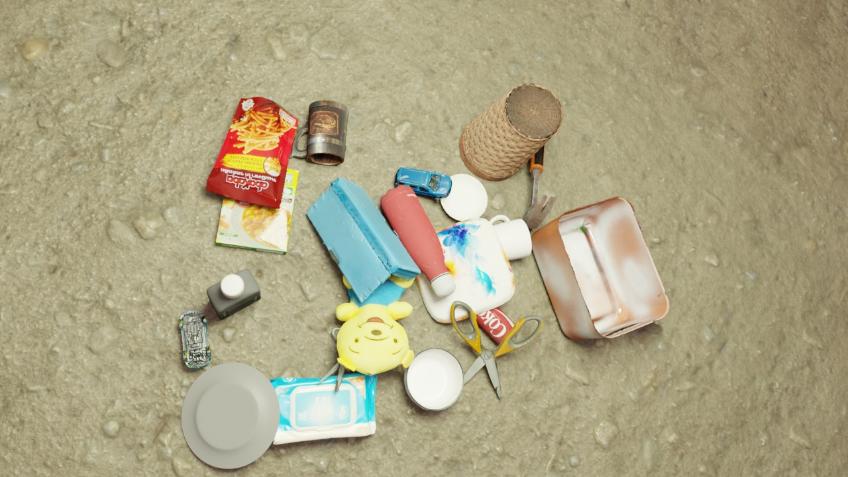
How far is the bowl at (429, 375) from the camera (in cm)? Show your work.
Opposite edges: (433, 348), (433, 410)
Physical span across the line of sight: about 11.9 cm
Span in pixels = 410 - 348 = 62 px
Focal length: about 610 px
Distance = focal length * physical span / span in pixels = 610 * 11.9 / 62 = 117.1 cm
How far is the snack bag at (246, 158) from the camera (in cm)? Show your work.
Opposite edges: (266, 98), (241, 201)
Physical span across the line of sight: about 20.3 cm
Span in pixels = sqrt((266 - 241)^2 + (201 - 98)^2) = 106 px
Distance = focal length * physical span / span in pixels = 610 * 20.3 / 106 = 116.8 cm
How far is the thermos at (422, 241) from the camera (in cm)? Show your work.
Opposite edges: (392, 188), (450, 295)
Physical span across the line of sight: about 23.7 cm
Span in pixels = sqrt((450 - 392)^2 + (295 - 188)^2) = 122 px
Distance = focal length * physical span / span in pixels = 610 * 23.7 / 122 = 118.5 cm
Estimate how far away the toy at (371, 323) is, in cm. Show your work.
Opposite edges: (391, 276), (391, 369)
Physical span across the line of sight: about 17.4 cm
Span in pixels = 369 - 276 = 93 px
Distance = focal length * physical span / span in pixels = 610 * 17.4 / 93 = 114.1 cm
